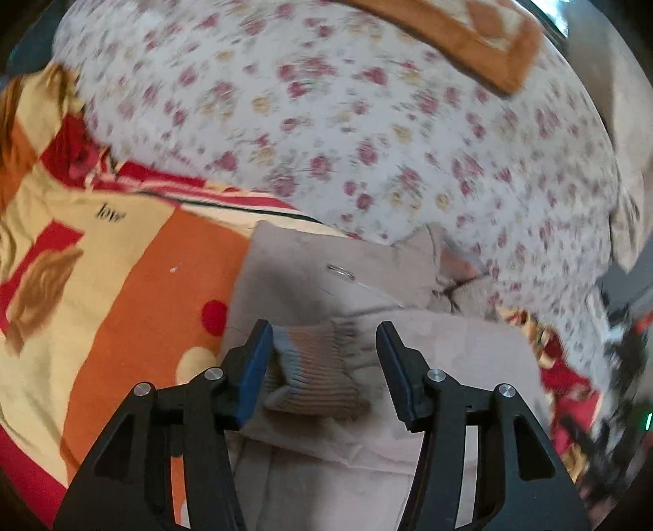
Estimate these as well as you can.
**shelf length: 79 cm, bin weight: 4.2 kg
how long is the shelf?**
79 cm

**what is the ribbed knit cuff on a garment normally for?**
It keeps the end of a sleeve or leg snug against the body.

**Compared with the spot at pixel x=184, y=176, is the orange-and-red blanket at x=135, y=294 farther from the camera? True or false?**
false

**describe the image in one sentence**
Two black gripper jaws reach over a folded beige garment with a ribbed striped piece on it, lying among a colorful patterned blanket and a white floral fabric.

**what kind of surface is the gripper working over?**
soft blankets and clothing

